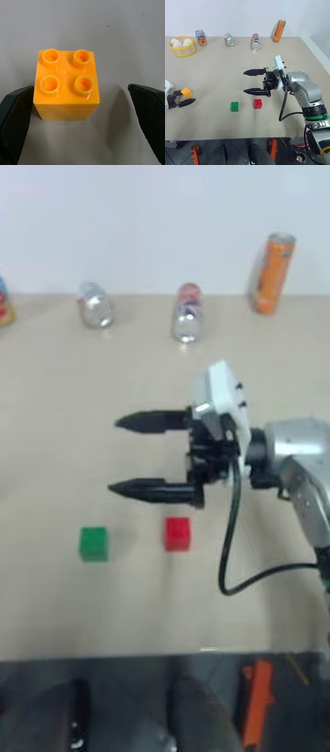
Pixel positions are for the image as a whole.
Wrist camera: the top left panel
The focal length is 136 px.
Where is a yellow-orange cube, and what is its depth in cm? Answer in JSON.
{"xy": [67, 84], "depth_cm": 7.5}
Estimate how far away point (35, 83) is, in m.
0.074
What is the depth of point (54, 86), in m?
0.074
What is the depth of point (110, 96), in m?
0.110
